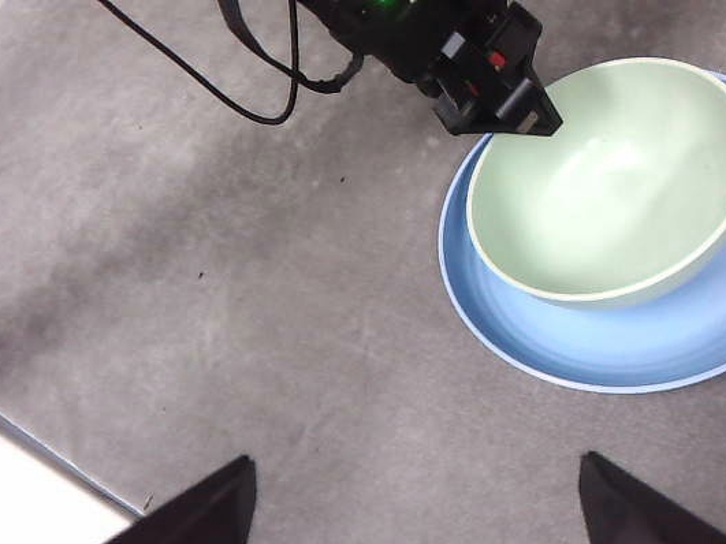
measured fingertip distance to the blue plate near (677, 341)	232 mm.
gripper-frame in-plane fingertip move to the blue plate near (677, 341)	Right: 131 mm, down: 48 mm.
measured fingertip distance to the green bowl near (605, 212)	262 mm.
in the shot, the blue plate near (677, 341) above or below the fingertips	Above.
